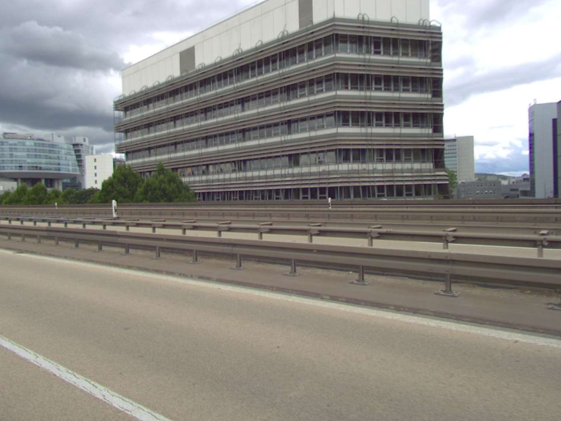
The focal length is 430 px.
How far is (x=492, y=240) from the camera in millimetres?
7660

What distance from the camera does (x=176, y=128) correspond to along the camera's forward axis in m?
72.4

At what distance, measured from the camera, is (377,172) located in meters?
52.1

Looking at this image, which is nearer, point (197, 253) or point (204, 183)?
point (197, 253)

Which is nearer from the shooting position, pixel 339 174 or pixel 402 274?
pixel 402 274

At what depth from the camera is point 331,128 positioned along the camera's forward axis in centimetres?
5188

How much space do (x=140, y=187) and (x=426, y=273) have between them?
1891 inches

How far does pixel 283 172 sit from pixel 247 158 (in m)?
6.13

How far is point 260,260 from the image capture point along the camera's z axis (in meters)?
9.31

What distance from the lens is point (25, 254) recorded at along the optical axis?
42.1 ft

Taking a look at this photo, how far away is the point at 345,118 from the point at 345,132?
9.13m

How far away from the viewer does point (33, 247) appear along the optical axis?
13794 millimetres

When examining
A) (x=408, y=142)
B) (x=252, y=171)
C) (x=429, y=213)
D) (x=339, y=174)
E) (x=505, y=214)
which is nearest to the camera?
(x=505, y=214)

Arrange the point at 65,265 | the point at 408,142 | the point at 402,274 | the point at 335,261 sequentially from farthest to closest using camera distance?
the point at 408,142, the point at 65,265, the point at 402,274, the point at 335,261

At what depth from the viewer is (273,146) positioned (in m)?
56.5

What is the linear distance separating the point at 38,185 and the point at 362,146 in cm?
5309

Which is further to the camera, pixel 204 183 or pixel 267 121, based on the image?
pixel 204 183

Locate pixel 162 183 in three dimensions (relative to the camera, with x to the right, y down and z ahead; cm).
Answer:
(-1269, -284, 4553)

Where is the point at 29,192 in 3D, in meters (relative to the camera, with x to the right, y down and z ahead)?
(-42.13, -2.98, 68.52)

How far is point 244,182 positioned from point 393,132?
20112 mm

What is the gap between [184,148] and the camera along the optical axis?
233 ft

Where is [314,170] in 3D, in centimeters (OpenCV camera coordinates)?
(410, -476, 5375)

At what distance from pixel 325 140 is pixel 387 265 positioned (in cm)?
4566
